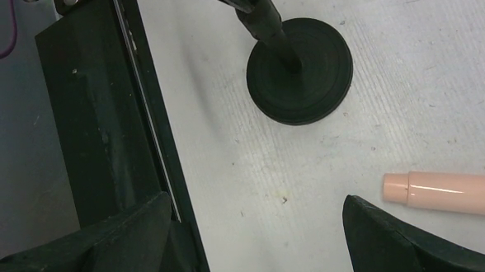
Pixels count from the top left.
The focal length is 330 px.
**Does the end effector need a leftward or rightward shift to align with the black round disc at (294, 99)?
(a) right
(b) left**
a

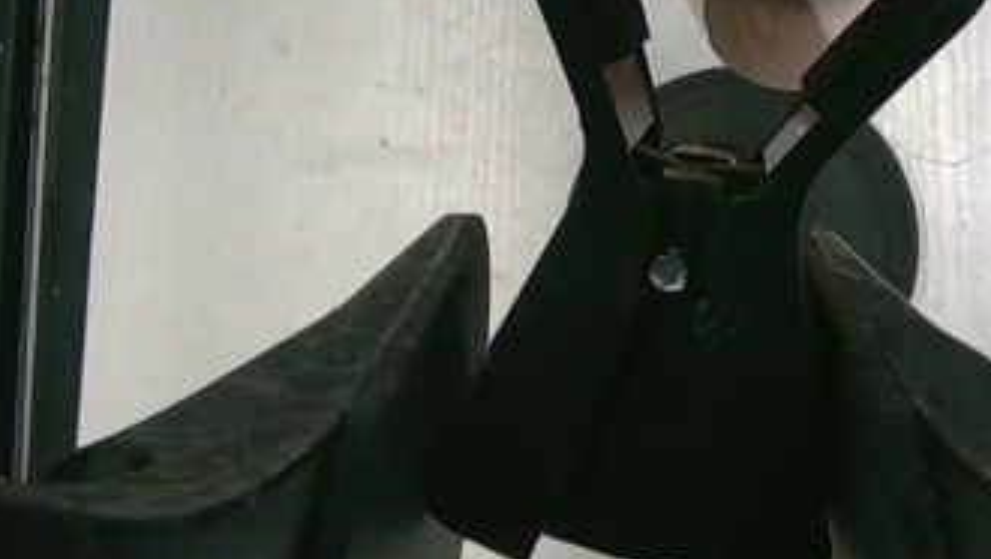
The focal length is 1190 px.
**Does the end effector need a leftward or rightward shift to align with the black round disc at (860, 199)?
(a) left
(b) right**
b

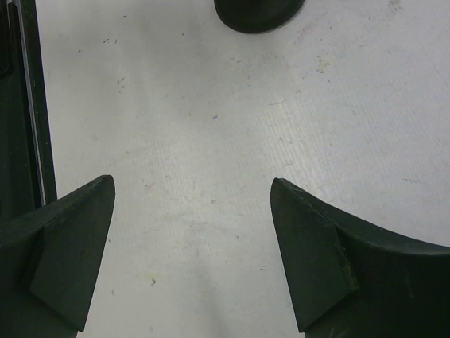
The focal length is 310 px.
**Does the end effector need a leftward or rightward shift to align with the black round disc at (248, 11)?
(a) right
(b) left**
a

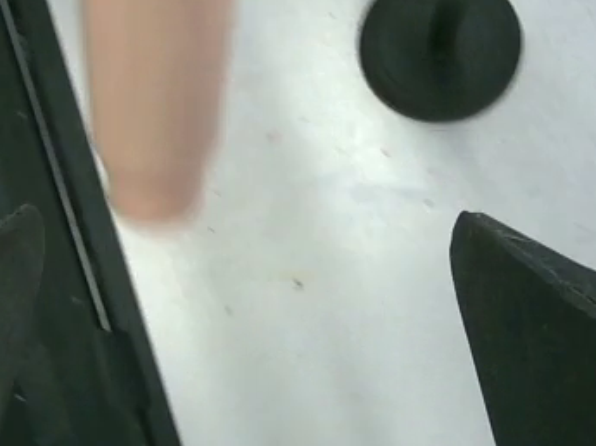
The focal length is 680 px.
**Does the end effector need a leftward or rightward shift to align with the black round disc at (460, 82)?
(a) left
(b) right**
b

